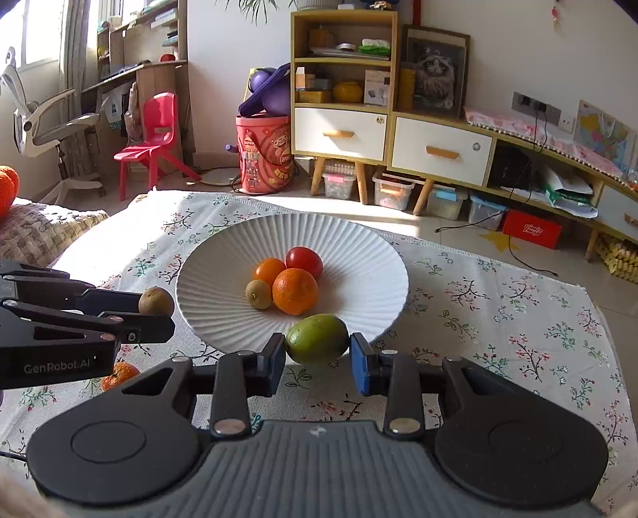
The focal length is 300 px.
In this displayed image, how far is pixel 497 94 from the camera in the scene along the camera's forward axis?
0.906 m

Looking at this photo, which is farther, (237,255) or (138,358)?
(237,255)

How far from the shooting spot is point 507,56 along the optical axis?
78.6 centimetres

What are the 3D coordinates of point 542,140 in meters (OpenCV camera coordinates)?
(0.822, -0.478, 0.771)

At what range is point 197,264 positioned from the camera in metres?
0.270

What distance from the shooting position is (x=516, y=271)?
34.0 cm

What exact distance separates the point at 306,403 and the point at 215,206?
326 millimetres

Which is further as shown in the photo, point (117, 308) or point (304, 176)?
point (304, 176)

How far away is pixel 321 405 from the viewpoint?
198 mm

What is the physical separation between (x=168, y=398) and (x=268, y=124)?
121.9cm

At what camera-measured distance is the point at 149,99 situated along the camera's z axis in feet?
3.772

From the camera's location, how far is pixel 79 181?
1.321 m

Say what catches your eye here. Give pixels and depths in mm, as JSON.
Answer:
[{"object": "smooth green oval fruit", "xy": [318, 338], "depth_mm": 131}, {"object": "dimpled orange", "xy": [120, 373], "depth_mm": 178}, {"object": "floral woven tablecloth", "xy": [498, 319], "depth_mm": 271}]

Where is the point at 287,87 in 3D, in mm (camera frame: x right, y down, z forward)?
(-118, -729, 1009)

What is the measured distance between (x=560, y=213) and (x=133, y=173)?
81.46 inches

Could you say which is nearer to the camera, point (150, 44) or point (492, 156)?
point (492, 156)

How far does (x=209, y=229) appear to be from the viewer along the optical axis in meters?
0.385

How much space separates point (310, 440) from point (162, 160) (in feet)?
5.717
